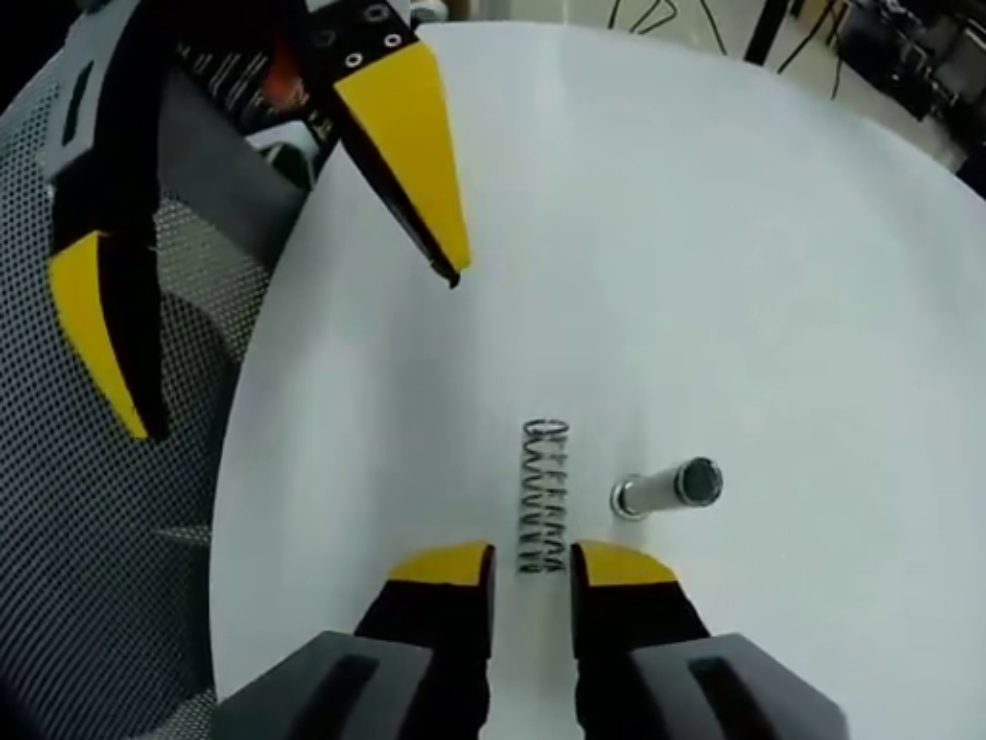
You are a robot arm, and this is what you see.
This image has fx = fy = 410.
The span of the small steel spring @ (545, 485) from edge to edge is 1.6 centimeters.
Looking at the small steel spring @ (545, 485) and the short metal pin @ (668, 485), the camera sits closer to the short metal pin.
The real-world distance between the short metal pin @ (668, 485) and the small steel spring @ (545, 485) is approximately 5.6 centimeters.
